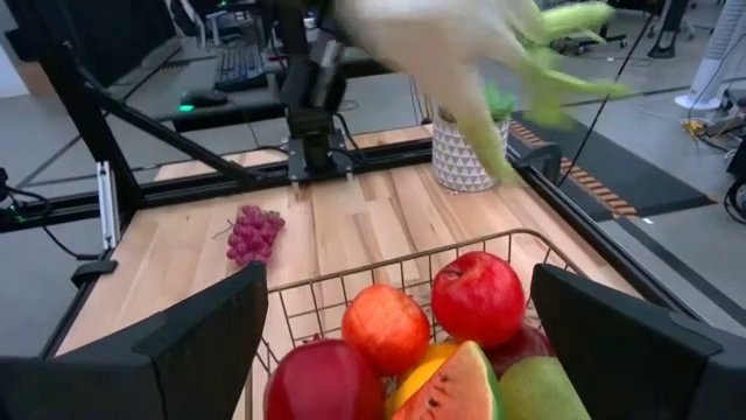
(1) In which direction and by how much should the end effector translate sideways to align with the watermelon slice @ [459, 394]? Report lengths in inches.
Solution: Right: 1.5 in.
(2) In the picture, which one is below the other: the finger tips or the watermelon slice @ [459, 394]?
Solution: The watermelon slice @ [459, 394].
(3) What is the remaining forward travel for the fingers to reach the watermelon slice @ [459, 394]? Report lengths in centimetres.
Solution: 6.3 cm.
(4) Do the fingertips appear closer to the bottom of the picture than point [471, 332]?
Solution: No.
